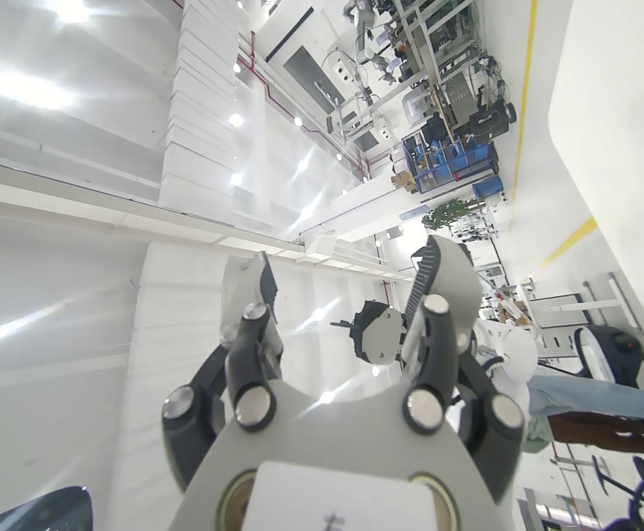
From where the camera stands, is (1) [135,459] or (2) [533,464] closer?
(1) [135,459]

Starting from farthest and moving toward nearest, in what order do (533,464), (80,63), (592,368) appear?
(533,464) → (80,63) → (592,368)

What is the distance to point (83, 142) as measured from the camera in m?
3.54

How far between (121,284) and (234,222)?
80.87 inches

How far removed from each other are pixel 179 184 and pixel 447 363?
507.4 centimetres

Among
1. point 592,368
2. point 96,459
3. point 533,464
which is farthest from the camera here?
point 533,464

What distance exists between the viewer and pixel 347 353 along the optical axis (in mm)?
5735

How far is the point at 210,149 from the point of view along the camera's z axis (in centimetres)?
446.3

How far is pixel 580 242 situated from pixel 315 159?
21.705ft

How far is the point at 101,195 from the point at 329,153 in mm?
5741

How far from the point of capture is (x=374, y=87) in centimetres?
403.3

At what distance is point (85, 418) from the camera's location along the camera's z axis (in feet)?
10.58

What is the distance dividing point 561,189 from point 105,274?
6.29m

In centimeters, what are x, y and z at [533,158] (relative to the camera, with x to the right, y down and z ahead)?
(223.1, -104.4, 260.5)

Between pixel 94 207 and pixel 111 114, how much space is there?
1761 millimetres

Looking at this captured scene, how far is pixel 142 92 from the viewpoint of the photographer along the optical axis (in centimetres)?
412.8

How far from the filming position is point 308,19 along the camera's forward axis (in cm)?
510.1

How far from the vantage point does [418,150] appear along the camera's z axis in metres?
4.49

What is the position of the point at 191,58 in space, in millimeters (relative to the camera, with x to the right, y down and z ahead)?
(-2969, -3775, 4459)

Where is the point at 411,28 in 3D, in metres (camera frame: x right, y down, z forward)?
(0.899, -2.813, 2.868)

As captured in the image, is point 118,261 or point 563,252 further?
point 118,261

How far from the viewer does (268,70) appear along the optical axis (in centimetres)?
616.9

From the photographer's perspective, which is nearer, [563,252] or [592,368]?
[592,368]
